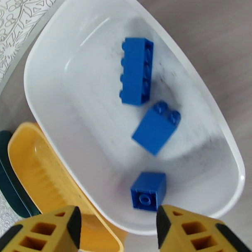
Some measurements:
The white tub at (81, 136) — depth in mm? Estimated at 215 mm.
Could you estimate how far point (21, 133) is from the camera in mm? Estimated at 226 mm.
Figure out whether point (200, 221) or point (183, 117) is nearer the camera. Closer: point (200, 221)
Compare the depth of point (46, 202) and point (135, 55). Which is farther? That's point (46, 202).
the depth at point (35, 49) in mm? It's roughly 159 mm from the lens.
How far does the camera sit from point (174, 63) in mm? Maybe 164 mm.
